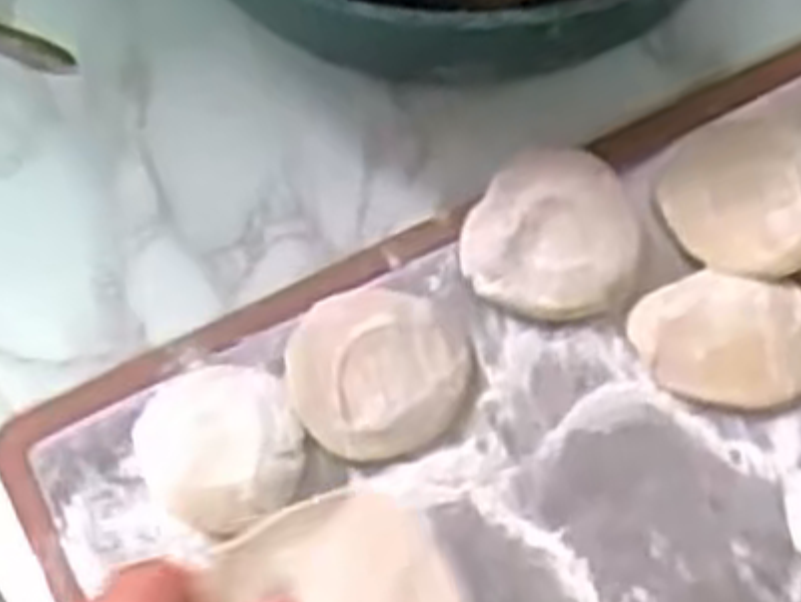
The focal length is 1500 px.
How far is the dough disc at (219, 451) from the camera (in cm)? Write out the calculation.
Endpoints: (133, 449), (305, 449)
Real size ≈ 6.1 cm
Size in the image = 305 − 133 = 172 px
Depth = focal length × real size / size in the image = 1500 × 6.1 / 172 = 53.2 cm
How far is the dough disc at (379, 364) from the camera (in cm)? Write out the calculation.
Endpoints: (283, 375), (474, 375)
Real size ≈ 6.9 cm
Size in the image = 474 − 283 = 191 px
Depth = focal length × real size / size in the image = 1500 × 6.9 / 191 = 54.2 cm
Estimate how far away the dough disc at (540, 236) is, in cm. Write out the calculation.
Endpoints: (458, 236), (643, 235)
Real size ≈ 6.8 cm
Size in the image = √((643 − 458)² + (236 − 235)²) = 185 px
Depth = focal length × real size / size in the image = 1500 × 6.8 / 185 = 55.1 cm
